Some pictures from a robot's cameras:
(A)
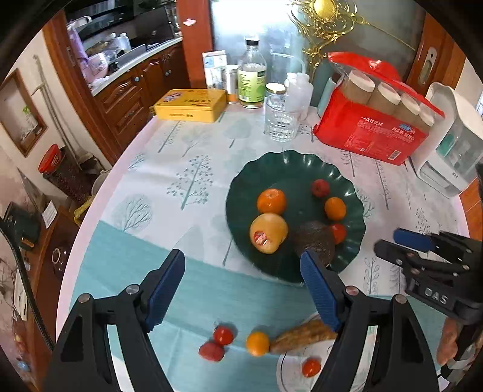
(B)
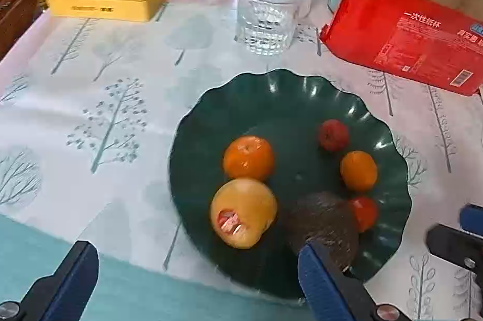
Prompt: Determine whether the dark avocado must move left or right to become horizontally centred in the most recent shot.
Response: Left

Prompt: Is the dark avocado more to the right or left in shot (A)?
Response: Right

